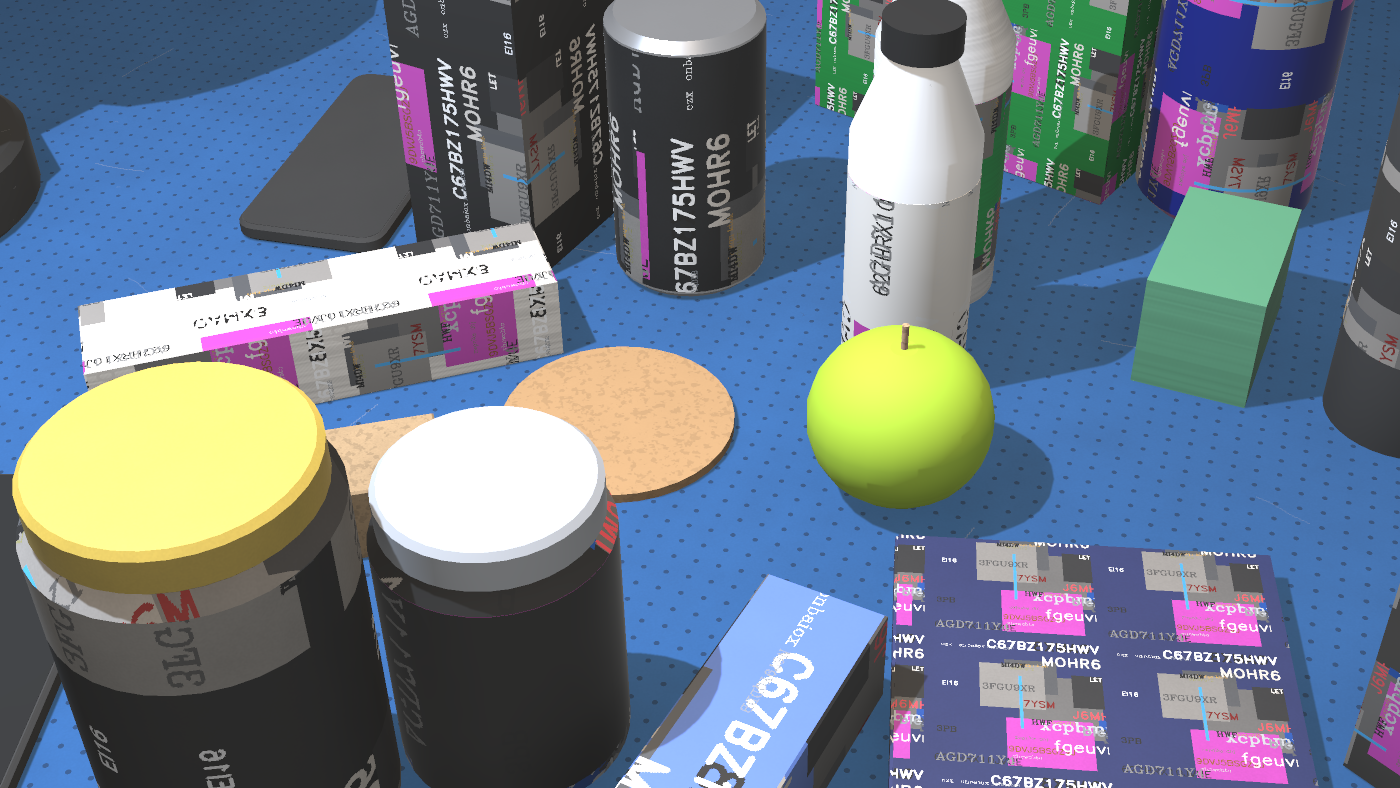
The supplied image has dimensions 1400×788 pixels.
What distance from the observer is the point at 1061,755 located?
0.563 m

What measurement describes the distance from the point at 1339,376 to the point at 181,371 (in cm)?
43.5

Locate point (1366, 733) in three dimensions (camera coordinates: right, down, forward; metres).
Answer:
(0.206, 0.105, 0.557)

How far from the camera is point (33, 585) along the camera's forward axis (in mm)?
467

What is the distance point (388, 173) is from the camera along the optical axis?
847 mm

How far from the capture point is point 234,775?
19.46 inches

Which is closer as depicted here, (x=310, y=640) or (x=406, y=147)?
(x=310, y=640)

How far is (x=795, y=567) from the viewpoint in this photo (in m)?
0.647

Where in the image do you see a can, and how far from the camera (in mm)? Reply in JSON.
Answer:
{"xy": [687, 141], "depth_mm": 726}

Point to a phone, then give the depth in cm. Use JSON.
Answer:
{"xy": [340, 177], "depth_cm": 84.5}

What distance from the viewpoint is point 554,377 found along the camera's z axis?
729 mm

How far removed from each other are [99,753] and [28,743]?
0.095 metres

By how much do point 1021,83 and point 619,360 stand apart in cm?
23.6

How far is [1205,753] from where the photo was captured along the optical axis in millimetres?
562

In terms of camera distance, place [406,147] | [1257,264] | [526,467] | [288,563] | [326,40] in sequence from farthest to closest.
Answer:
[326,40] → [406,147] → [1257,264] → [526,467] → [288,563]

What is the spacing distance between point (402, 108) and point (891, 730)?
35.6cm

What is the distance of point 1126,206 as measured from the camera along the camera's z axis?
82.8cm

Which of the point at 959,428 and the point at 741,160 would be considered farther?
the point at 741,160

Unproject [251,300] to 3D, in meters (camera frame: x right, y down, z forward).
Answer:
(-0.179, -0.037, 0.718)
